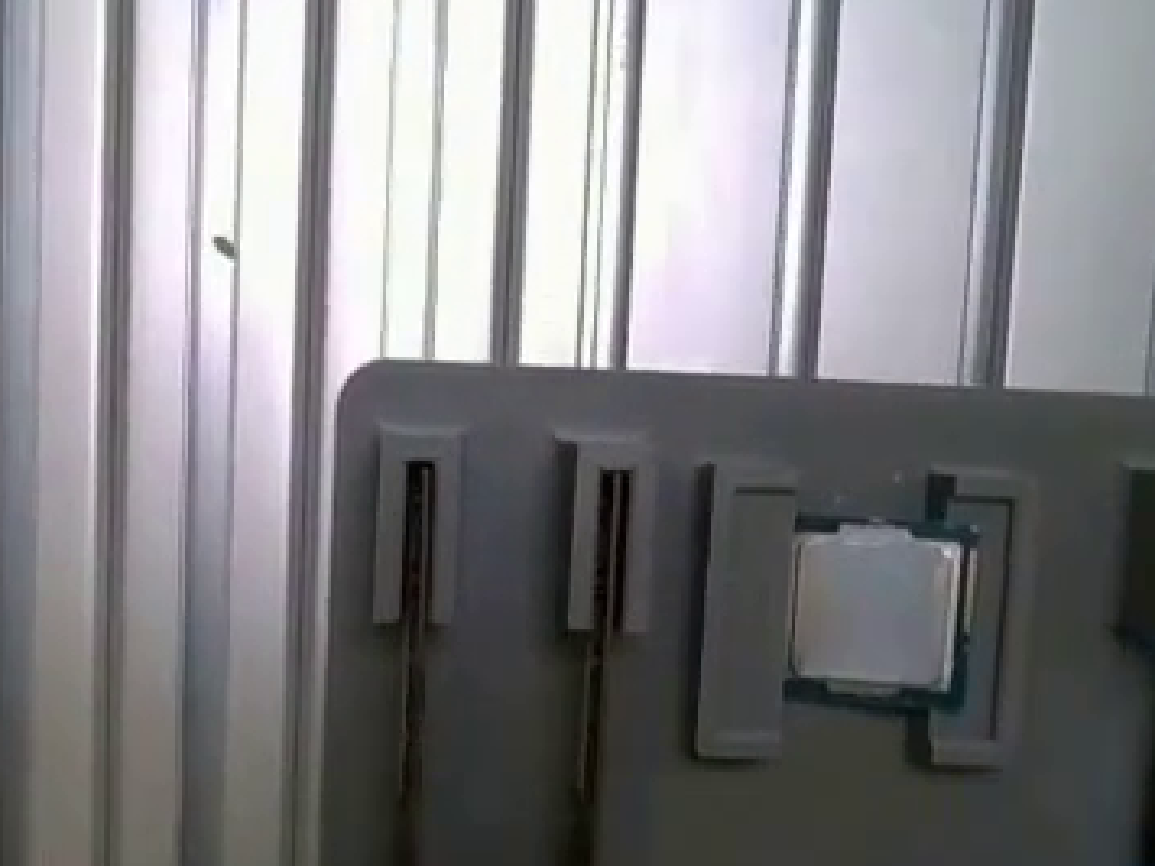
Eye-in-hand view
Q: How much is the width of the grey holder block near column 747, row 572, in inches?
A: 0.7 inches
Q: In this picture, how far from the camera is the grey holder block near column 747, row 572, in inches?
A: 9.9 inches
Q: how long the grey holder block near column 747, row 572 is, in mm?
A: 59 millimeters
